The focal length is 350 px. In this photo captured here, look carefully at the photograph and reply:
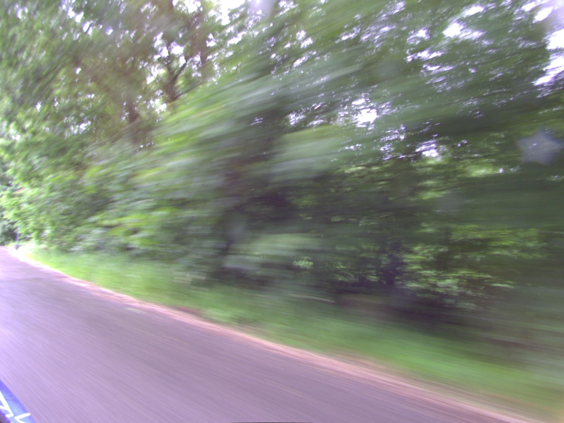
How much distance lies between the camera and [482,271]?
28.7ft

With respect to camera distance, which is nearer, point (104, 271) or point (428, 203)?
point (428, 203)

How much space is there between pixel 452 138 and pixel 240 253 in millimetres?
3317

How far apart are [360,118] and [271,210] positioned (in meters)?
2.72

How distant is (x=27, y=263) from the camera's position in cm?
1332

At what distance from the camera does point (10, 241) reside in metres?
18.7

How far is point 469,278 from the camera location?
5838 millimetres

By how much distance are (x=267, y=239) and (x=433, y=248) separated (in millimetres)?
2204

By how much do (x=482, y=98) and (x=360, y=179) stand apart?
298 cm

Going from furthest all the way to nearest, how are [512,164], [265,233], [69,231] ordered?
[69,231], [265,233], [512,164]

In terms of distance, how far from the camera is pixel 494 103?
2633mm

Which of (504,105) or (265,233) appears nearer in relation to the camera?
(504,105)

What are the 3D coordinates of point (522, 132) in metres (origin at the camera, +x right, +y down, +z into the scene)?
(2.65, -0.84, 3.94)

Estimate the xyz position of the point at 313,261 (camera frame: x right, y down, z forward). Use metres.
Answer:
(0.68, 1.05, 7.60)

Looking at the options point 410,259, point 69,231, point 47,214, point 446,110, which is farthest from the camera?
point 69,231

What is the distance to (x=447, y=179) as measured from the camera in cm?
499

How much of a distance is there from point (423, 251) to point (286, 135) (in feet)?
7.54

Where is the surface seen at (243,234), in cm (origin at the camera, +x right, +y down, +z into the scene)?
(-66, 38, 605)

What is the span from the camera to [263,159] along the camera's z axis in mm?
4455

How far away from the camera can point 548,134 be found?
3.40m

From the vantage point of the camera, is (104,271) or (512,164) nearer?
(512,164)

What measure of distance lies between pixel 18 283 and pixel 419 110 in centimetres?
1006

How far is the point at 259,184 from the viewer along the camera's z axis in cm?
457
